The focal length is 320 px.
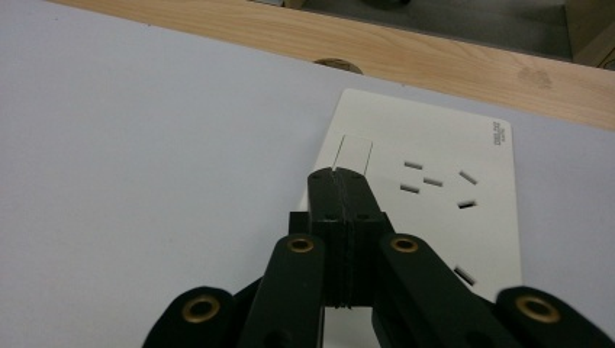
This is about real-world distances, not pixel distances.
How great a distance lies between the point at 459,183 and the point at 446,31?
1502 millimetres

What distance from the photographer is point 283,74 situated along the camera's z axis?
0.21 meters

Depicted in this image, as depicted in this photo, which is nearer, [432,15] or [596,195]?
[596,195]

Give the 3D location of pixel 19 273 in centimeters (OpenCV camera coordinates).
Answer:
(-12.5, 4.3, 13.6)

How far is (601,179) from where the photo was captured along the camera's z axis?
0.16m

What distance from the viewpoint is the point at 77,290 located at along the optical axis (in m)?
0.13

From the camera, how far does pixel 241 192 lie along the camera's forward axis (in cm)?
16.0

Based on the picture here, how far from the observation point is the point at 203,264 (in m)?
0.14

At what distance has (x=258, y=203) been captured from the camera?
15.6 centimetres

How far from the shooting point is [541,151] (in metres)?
0.17

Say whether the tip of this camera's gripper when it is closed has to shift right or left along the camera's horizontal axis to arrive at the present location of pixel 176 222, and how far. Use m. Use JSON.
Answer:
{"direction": "left", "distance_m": 0.071}

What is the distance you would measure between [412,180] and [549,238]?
73 mm

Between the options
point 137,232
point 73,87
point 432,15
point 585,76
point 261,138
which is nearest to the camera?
point 137,232

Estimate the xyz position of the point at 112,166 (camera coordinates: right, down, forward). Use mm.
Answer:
(-105, -4, 169)

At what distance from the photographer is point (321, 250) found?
0.07m

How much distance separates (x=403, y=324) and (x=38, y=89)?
25.8cm

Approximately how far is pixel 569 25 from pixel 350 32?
1.67 meters

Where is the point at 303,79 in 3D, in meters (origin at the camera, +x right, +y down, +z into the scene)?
(-0.002, -0.063, 0.210)

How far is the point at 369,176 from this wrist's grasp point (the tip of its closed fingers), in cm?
2.9

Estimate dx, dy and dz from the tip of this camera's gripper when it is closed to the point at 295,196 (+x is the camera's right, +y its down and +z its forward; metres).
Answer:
(-0.015, 0.005, 0.045)

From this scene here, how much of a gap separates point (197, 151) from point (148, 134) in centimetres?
3.4

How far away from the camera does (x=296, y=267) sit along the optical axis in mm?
63

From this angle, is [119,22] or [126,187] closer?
[126,187]

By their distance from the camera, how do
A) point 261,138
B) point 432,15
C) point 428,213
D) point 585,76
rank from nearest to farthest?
point 428,213 < point 261,138 < point 585,76 < point 432,15

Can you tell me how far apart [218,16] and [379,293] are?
11.81 inches

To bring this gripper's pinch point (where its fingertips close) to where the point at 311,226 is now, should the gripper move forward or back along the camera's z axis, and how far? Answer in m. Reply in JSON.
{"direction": "back", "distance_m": 0.034}
